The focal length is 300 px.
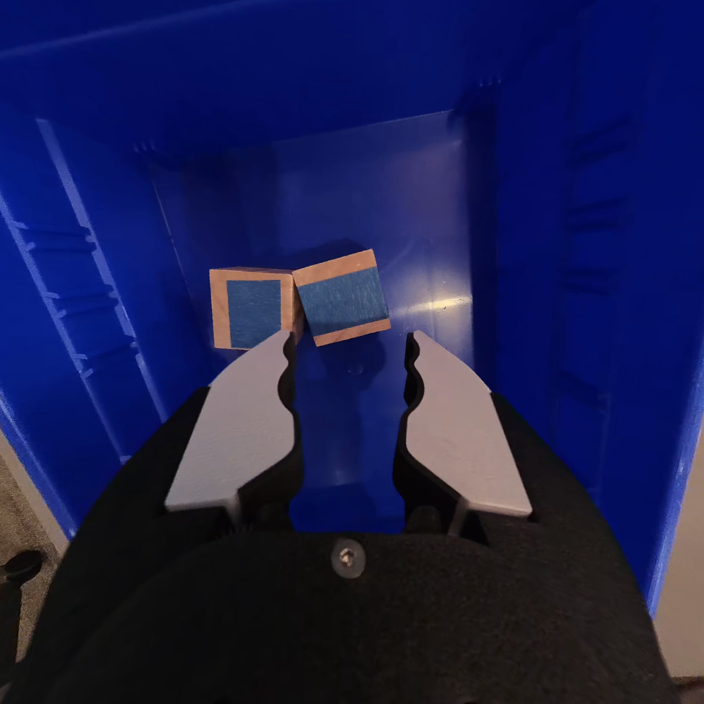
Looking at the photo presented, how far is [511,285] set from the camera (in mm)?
161

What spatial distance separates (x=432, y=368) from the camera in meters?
0.103

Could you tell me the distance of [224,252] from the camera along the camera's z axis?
16.9 centimetres

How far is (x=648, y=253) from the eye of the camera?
92 mm

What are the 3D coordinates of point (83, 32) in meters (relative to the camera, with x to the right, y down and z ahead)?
(-0.072, -0.086, 0.079)

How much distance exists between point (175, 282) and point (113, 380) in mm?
65

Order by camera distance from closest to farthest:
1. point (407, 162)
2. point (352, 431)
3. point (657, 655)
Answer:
point (657, 655), point (407, 162), point (352, 431)

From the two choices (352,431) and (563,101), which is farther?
(352,431)

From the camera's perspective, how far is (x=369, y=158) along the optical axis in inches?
6.11

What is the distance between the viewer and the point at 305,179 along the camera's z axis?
0.158 meters

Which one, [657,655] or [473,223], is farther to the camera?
[473,223]

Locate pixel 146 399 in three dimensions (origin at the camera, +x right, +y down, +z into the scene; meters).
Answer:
(-0.096, 0.022, 0.139)

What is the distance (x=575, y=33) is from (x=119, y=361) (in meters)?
0.211

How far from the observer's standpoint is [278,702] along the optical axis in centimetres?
3.6

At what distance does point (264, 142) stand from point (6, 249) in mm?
115

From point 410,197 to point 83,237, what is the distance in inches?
5.91

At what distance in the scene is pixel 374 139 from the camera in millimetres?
152

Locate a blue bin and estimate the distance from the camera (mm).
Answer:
[114, 236], 130 mm
